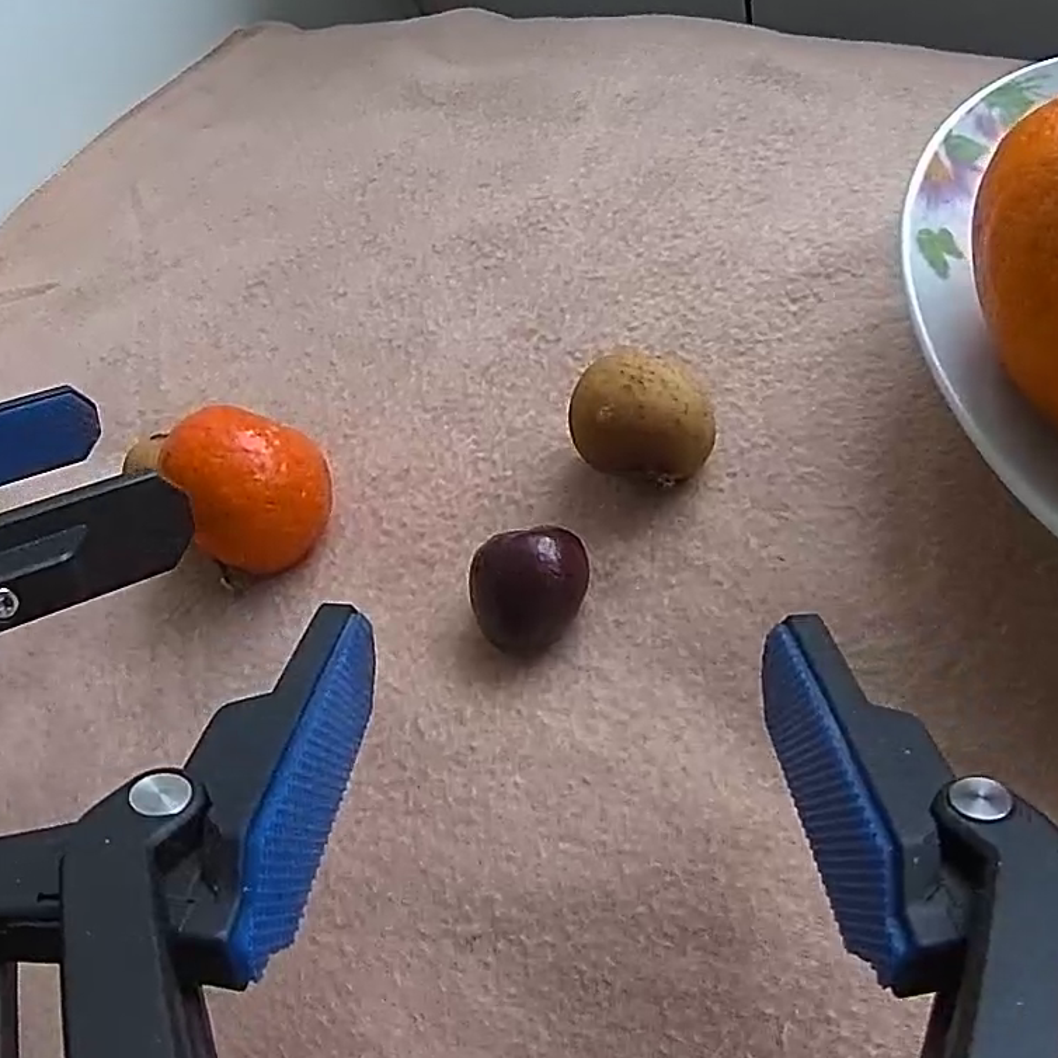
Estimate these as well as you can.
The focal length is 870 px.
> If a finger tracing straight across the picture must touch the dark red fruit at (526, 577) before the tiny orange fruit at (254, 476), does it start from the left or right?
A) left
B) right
B
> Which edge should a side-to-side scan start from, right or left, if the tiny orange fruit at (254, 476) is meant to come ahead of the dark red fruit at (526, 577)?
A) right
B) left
B
